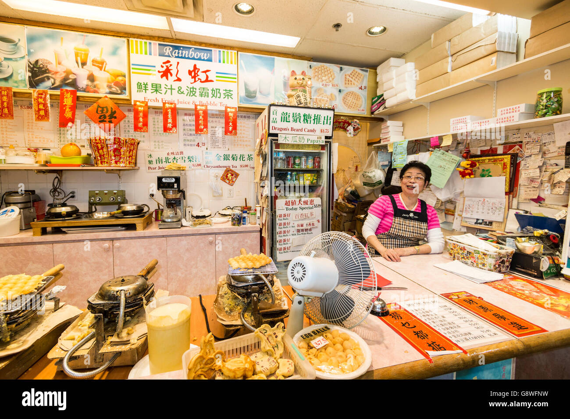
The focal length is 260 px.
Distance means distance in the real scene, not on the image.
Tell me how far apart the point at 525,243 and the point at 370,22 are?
2.86 m

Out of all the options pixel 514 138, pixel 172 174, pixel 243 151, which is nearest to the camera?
pixel 514 138

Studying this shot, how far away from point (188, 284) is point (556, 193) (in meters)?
3.82

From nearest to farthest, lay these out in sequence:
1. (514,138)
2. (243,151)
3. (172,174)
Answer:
(514,138) → (172,174) → (243,151)

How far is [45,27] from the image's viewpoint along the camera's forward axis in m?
3.13

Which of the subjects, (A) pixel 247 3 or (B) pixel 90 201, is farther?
(B) pixel 90 201

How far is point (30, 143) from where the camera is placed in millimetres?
3354

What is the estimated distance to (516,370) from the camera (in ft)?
6.05

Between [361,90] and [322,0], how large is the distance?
69.2 inches

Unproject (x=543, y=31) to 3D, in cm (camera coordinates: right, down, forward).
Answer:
(211, -145, 215)

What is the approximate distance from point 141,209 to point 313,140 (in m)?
2.38

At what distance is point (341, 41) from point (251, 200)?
8.51 feet

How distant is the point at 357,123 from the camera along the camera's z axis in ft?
14.8

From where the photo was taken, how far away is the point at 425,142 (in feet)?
11.7

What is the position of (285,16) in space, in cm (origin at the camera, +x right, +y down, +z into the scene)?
(1, -225, 307)

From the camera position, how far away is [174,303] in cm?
103

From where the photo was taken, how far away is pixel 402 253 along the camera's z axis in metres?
2.32

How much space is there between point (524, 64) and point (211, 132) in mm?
3594

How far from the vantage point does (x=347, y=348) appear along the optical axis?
0.98 m

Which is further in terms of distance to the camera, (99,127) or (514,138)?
(99,127)

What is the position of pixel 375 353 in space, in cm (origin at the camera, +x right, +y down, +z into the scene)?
(36, 57, 104)

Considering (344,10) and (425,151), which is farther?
(425,151)

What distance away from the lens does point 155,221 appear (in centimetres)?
363
